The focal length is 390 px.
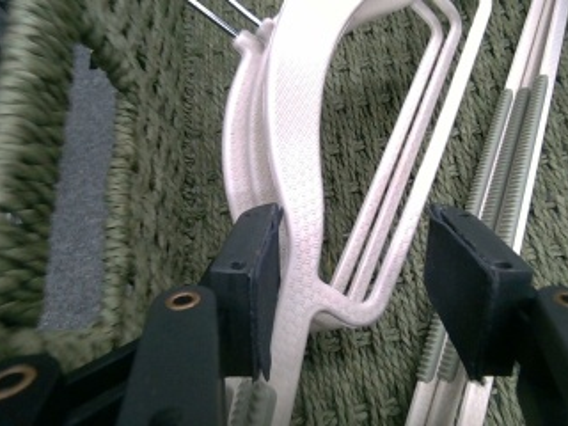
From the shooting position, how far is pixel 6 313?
0.071 metres

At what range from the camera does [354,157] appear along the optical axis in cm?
19.8

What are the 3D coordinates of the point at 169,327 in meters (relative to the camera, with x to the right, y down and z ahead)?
(-0.018, 0.018, 0.063)

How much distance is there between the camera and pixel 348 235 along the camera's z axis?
18.5 centimetres

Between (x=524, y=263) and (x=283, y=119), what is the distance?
64 mm

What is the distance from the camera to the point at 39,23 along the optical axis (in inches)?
3.49

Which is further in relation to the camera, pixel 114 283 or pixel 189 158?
pixel 189 158

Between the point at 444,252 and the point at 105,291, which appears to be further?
the point at 105,291

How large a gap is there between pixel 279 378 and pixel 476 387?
4.08 inches

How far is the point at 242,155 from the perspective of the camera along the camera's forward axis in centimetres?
11.6

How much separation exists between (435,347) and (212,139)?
150mm

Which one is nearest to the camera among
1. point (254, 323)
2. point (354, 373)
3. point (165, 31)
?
point (254, 323)

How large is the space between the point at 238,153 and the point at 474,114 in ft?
0.489

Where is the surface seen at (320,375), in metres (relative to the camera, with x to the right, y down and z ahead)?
(0.016, 0.070, 0.165)

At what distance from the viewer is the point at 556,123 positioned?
196 mm

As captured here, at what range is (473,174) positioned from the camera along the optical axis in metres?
0.191

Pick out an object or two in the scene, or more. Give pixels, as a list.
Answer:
- white hanger (302, 160)

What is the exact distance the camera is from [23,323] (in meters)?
0.075
